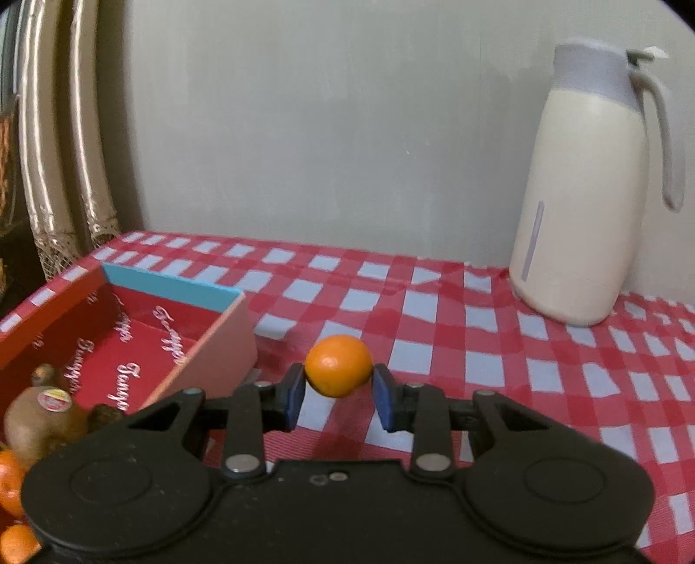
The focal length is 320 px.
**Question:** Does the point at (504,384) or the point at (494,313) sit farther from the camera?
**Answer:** The point at (494,313).

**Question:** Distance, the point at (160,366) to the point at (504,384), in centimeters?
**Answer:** About 24.9 cm.

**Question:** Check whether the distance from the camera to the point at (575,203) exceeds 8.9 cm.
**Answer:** Yes.

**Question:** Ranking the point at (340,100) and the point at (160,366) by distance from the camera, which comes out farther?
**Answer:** The point at (340,100).

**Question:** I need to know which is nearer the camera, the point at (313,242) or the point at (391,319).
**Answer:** The point at (391,319).

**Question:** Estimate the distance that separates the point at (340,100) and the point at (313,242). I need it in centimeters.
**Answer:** About 19.7 cm.

